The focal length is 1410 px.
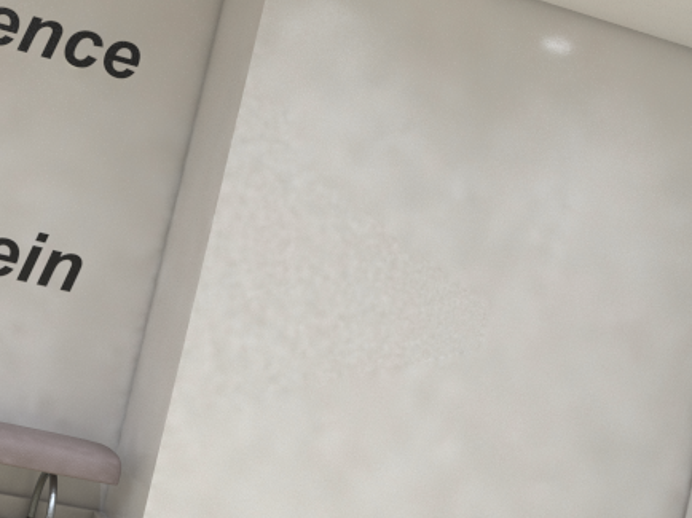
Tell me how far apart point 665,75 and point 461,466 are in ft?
8.34

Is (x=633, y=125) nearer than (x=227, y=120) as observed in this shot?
No

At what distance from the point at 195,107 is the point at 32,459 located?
224cm

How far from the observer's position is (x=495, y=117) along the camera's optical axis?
796 centimetres

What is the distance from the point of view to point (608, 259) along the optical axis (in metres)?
8.27

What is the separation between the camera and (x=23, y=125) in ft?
25.7

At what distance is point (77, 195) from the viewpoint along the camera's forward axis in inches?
314

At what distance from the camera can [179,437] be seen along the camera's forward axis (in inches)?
291

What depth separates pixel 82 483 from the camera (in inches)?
318

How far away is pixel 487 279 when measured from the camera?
800cm

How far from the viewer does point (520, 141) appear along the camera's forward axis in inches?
316

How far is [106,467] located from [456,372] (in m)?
1.99

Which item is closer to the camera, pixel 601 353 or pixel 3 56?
pixel 3 56

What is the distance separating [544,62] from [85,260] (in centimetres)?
283

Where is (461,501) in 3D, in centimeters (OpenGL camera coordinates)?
(63, -133, -801)

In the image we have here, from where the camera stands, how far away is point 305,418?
764 cm

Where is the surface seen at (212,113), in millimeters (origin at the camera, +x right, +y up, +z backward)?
(-745, 813, -7864)

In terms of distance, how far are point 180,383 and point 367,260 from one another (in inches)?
48.0

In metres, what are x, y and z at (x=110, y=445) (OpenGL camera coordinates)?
(-1.35, -1.07, -8.12)

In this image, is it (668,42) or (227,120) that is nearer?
(227,120)

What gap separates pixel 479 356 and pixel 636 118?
5.46 ft
